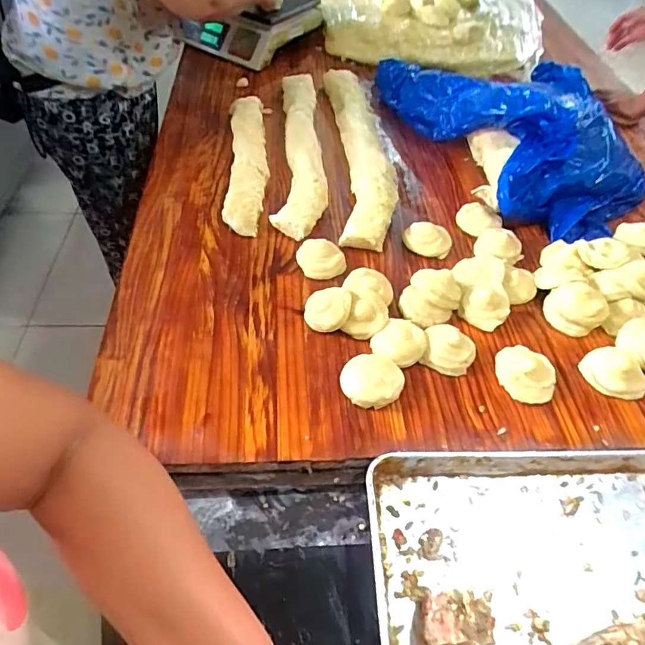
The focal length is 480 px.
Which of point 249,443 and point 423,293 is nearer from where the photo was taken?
point 249,443

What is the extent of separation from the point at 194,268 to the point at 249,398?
27.2 cm

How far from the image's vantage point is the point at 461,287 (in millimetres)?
776

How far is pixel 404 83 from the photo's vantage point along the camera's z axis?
3.933 ft

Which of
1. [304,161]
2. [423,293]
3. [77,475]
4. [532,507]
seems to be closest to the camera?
[77,475]

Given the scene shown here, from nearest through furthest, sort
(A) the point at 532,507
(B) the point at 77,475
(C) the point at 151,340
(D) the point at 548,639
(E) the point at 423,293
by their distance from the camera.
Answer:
(B) the point at 77,475, (D) the point at 548,639, (A) the point at 532,507, (C) the point at 151,340, (E) the point at 423,293

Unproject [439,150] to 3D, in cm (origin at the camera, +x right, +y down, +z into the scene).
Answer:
(26.7, -39.2, 109.7)

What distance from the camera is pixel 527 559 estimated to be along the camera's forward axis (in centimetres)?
57.2

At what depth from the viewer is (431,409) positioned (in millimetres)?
664

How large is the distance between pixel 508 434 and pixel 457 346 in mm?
136

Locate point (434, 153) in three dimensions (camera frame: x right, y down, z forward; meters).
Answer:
(0.253, -0.383, 1.091)

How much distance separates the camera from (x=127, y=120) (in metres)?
1.00

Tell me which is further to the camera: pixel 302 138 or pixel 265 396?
pixel 302 138

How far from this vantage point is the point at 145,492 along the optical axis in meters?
0.30

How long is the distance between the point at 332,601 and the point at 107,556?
0.33 m

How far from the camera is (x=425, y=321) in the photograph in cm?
75.8

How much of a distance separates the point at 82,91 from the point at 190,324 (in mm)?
567

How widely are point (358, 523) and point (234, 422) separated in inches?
8.05

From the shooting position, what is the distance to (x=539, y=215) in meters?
0.91

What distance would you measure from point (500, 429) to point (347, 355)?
230 millimetres

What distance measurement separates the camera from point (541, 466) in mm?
626

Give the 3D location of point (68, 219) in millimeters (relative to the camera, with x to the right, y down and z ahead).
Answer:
(-1045, -422, 1968)

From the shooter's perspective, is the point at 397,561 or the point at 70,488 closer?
the point at 70,488
